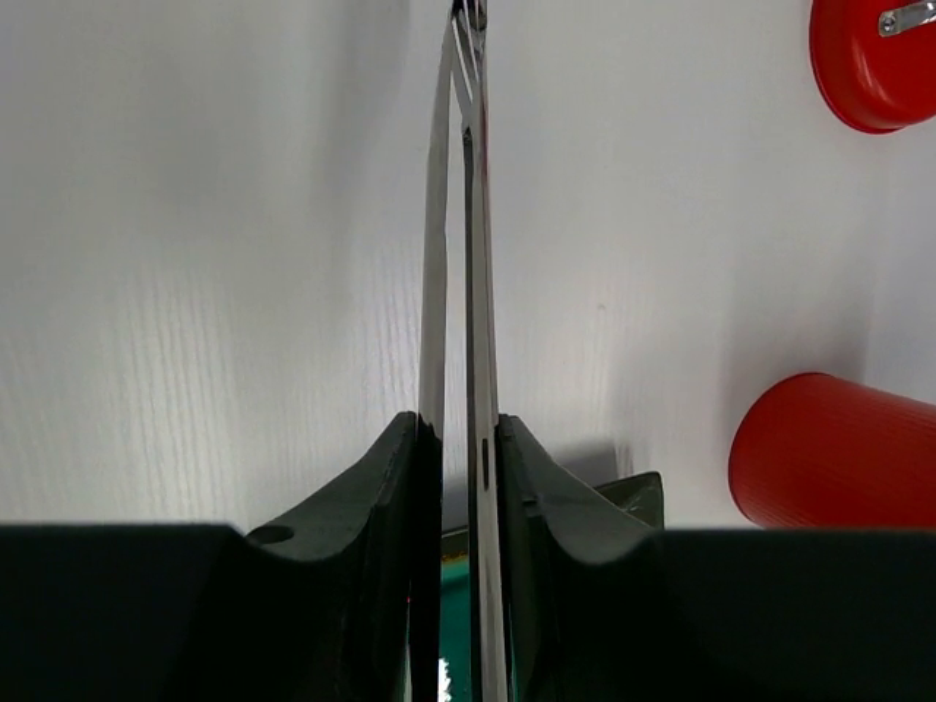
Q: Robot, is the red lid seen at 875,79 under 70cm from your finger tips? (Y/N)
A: Y
